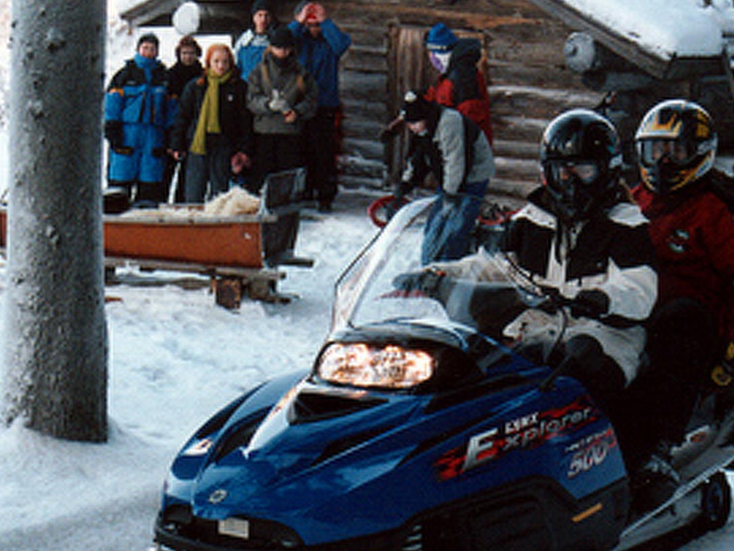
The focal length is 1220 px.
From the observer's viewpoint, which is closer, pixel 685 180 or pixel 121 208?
pixel 685 180

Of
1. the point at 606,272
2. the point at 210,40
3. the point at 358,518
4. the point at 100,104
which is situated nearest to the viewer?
the point at 358,518

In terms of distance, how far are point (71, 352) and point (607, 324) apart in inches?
94.6

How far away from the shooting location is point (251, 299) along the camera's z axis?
921cm

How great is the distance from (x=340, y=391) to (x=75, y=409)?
2057 millimetres

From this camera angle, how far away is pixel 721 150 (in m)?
13.3

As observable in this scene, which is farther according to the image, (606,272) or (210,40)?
(210,40)

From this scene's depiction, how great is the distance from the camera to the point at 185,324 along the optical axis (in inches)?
332

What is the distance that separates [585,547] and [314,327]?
16.0 ft

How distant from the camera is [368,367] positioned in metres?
3.83

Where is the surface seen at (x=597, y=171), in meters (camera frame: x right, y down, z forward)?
(0.84, -0.38, 4.46)

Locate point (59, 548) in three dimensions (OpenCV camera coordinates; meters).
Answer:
(-1.19, 1.05, 4.70)

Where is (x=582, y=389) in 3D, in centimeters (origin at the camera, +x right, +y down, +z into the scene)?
(73, 38, 412)

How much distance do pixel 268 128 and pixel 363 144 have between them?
10.8 ft

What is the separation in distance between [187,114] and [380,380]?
25.1 ft

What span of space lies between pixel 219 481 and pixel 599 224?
1.77 meters

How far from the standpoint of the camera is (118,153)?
1133cm

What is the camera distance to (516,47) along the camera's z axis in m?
12.9

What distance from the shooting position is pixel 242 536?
11.3 feet

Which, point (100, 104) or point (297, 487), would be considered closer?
point (297, 487)

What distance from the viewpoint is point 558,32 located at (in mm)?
12623

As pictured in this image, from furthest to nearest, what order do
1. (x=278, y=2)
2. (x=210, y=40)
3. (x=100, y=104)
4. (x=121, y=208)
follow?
(x=210, y=40) → (x=278, y=2) → (x=121, y=208) → (x=100, y=104)

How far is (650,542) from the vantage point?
485 centimetres
